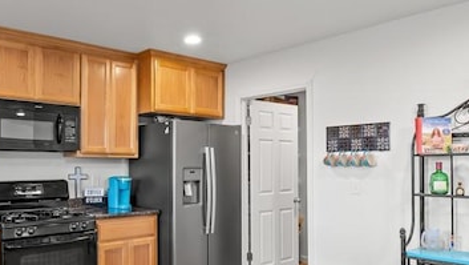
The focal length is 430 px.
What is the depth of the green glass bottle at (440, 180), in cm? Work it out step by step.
Edges: (439, 161), (439, 195)
Physical size ~ 22.3 cm
Size in pixels = 195 - 161 = 34 px
Distance from the camera = focal length * physical size / size in pixels = 430 * 22.3 / 34 = 282.0 cm
